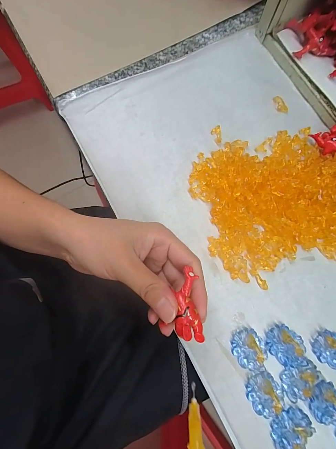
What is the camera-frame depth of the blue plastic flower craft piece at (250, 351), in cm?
20.7
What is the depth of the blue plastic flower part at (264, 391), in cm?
20.0
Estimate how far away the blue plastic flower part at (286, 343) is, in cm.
20.6
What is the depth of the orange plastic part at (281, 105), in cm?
27.0
